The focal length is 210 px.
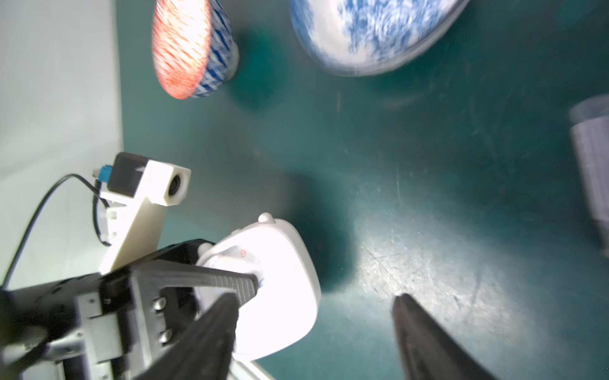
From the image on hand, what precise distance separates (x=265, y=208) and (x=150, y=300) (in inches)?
5.56

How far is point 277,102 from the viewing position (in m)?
0.238

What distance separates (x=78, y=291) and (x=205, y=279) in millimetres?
75

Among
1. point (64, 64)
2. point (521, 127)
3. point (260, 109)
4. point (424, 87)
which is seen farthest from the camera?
point (64, 64)

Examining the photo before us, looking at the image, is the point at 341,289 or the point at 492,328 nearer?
the point at 492,328

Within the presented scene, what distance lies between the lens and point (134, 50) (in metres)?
0.465

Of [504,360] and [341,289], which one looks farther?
[341,289]

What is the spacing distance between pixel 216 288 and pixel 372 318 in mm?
134

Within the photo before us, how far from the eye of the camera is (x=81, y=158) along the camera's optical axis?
0.491m

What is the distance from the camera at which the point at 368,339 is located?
0.628ft

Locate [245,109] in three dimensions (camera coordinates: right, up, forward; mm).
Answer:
(-81, 90, 269)

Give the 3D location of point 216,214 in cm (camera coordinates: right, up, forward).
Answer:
(-13.7, -3.9, 31.5)

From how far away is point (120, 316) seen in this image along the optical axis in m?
0.127

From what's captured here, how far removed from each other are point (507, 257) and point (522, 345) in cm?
5.2

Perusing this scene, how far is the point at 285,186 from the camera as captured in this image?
0.237 metres

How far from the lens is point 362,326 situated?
19.4cm

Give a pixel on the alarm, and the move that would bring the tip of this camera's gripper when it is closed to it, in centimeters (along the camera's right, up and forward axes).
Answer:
(283,296), offset (-1.9, -2.5, 6.0)

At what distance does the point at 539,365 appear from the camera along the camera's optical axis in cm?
13.1
